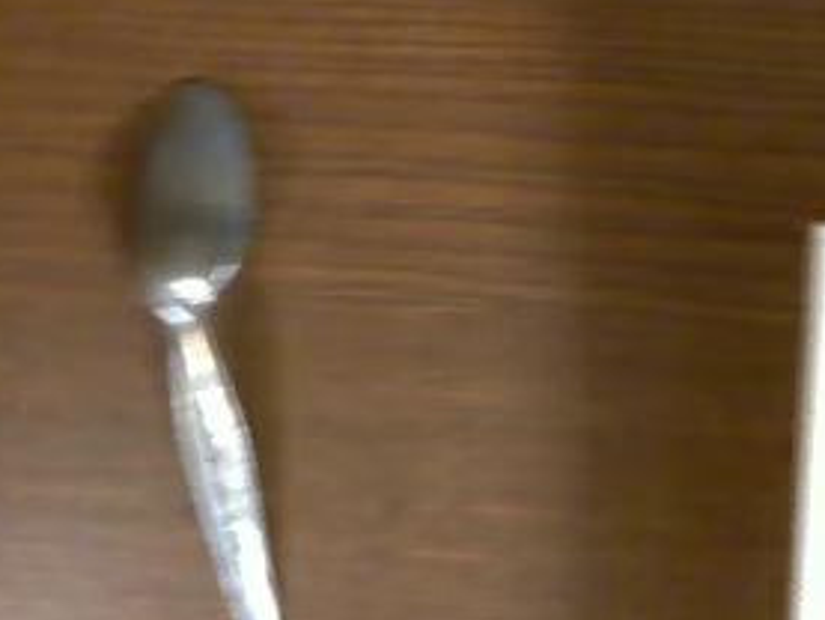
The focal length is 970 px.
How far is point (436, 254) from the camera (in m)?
0.199
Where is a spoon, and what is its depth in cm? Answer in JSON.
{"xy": [201, 168], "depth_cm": 19.9}
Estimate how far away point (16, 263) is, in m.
0.205
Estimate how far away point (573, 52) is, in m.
0.189
